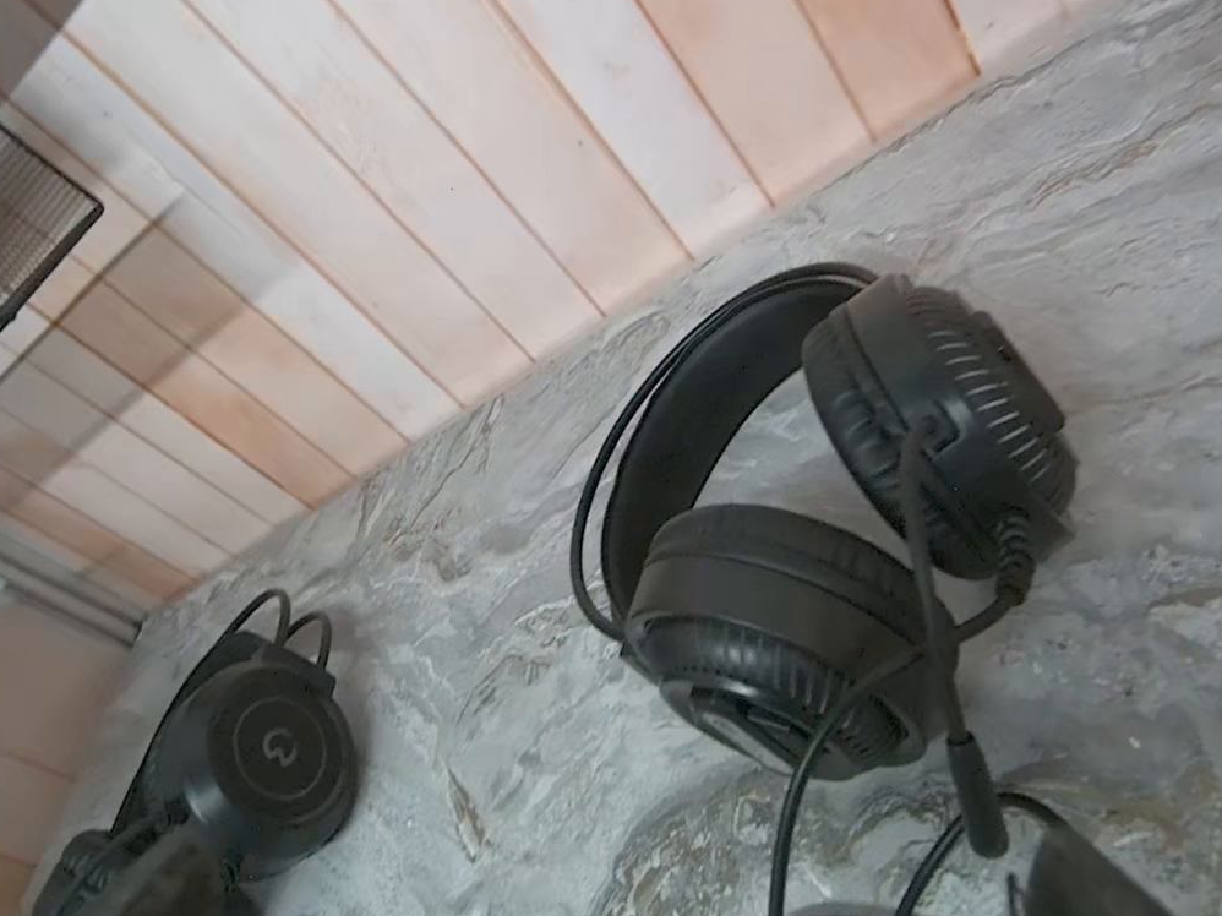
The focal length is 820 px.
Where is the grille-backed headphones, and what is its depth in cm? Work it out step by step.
Position in the image: (757, 603)
Endpoints: (756, 756), (947, 292)
Apparent size = √((947 − 756)² + (756 − 292)²) = 502 px
Physical size ≈ 14.5 cm
Distance from the camera = focal length × physical size / apparent size = 820 × 14.5 / 502 = 23.7 cm
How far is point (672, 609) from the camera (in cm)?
24.6
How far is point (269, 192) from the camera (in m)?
0.56
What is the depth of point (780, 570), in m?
0.23
